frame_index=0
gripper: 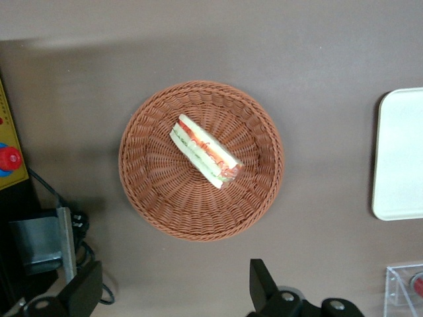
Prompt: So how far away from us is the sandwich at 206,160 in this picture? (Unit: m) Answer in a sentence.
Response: The distance between the lens and the sandwich at 206,160 is 0.397 m.

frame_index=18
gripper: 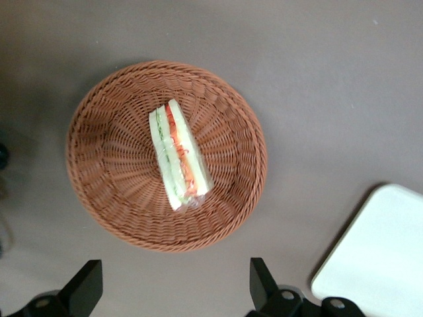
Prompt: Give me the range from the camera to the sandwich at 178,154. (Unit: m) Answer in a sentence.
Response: The range from the camera to the sandwich at 178,154 is 0.325 m.

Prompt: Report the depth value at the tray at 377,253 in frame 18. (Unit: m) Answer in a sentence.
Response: The depth of the tray at 377,253 in frame 18 is 0.488 m.

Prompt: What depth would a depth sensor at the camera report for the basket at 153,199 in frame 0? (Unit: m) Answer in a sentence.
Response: The basket at 153,199 in frame 0 appears at a camera distance of 0.499 m.

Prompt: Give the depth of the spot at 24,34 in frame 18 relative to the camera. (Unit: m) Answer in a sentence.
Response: The photo places the spot at 24,34 in frame 18 at a depth of 0.366 m.

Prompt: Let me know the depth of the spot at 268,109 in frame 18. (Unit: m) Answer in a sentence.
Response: The spot at 268,109 in frame 18 appears at a camera distance of 0.403 m.

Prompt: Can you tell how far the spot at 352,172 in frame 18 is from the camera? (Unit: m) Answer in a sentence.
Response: The estimated depth of the spot at 352,172 in frame 18 from the camera is 0.439 m.

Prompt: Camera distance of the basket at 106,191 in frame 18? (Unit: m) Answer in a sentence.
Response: Seen from the camera, the basket at 106,191 in frame 18 lies at a depth of 0.419 m.

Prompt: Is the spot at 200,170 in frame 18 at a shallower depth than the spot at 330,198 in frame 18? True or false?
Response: True

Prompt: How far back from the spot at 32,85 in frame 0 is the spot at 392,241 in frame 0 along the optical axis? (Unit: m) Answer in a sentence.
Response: The range offset of the spot at 392,241 in frame 0 beyond the spot at 32,85 in frame 0 is 0.081 m.

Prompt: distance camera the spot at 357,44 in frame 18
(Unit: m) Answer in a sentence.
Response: In camera coordinates, the spot at 357,44 in frame 18 has a depth of 0.376 m.

